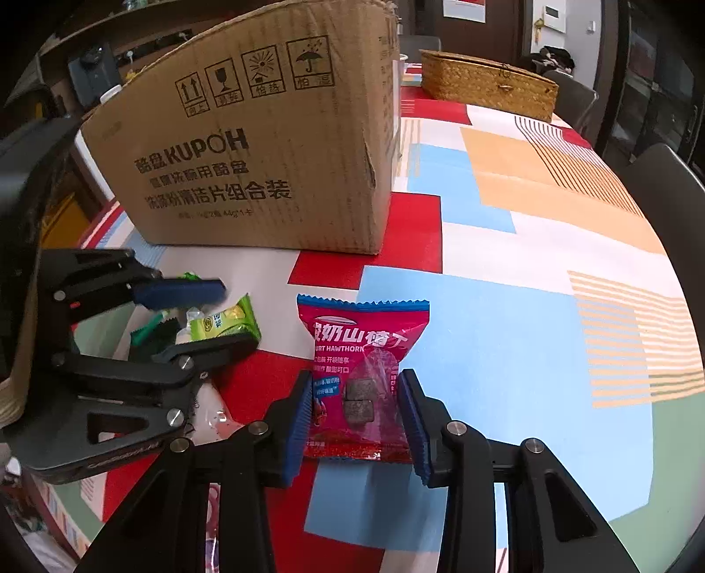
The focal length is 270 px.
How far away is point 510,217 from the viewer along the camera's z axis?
19.0 centimetres

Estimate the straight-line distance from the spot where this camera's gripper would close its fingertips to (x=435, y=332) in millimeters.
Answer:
49

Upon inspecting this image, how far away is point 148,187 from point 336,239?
0.15 m

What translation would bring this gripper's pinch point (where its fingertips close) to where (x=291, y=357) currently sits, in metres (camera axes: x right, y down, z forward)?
(-0.037, -0.007, 0.015)

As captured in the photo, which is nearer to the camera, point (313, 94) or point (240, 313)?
point (313, 94)

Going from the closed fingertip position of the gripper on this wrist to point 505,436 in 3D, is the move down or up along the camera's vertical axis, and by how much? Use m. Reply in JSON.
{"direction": "down", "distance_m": 0.030}

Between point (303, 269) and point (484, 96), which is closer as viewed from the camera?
point (303, 269)

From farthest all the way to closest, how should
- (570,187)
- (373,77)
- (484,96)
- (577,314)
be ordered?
(484,96), (570,187), (577,314), (373,77)

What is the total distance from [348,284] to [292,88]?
11.5 centimetres

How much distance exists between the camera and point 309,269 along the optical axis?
17.7cm

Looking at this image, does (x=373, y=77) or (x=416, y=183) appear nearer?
(x=373, y=77)

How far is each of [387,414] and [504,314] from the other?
0.10 m

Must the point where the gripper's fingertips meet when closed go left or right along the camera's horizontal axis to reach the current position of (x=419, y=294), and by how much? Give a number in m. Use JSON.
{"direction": "right", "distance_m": 0.036}

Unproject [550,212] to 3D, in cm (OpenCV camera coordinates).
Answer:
(17.7, -8.4, 19.2)

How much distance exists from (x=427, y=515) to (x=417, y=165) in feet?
0.91

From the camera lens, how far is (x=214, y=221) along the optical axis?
16.9 centimetres

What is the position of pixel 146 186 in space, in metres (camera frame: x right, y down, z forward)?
(-0.157, -0.087, 0.143)

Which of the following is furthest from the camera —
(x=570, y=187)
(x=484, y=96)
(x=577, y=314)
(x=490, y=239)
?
(x=484, y=96)

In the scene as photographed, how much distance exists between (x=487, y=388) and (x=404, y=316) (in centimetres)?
6.5

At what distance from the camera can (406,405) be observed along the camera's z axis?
90 millimetres

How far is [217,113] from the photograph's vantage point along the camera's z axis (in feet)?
0.31

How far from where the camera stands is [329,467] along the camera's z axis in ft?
0.36

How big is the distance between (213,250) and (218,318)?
84mm

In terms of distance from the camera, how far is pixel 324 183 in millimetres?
128

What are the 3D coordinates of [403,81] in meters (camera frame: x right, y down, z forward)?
(0.110, -0.524, 0.475)

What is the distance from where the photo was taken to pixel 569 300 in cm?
14.5

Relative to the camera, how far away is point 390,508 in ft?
0.32
